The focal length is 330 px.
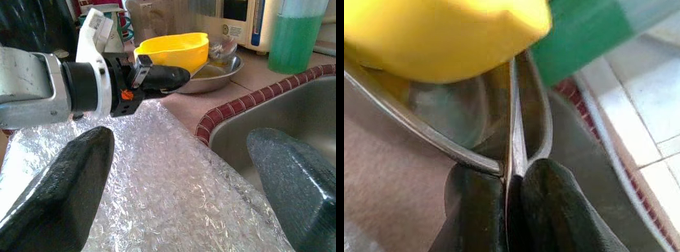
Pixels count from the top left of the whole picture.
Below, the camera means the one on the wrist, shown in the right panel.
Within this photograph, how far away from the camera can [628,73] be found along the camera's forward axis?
449 millimetres

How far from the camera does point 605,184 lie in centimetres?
43.4

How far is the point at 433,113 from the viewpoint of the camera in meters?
0.137

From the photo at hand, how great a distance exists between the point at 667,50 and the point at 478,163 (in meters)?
0.403

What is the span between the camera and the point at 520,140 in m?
0.107

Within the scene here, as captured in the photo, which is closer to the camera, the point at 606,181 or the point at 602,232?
the point at 602,232

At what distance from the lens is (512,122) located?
0.371ft

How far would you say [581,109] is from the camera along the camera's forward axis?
0.399 meters

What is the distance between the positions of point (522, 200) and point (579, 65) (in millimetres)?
211

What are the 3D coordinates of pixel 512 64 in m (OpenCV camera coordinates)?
(0.000, -0.023, 0.126)

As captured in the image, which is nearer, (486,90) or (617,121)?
(486,90)

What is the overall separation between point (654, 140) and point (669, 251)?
0.156 metres

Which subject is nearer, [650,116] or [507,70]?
[507,70]

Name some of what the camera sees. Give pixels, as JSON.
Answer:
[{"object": "yellow bowl", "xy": [406, 15]}]

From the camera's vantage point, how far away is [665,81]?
1.463 ft

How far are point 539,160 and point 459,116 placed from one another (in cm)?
5.8

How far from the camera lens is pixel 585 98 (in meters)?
0.395

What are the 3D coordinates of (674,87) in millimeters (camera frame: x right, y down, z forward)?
(209, -49, 447)
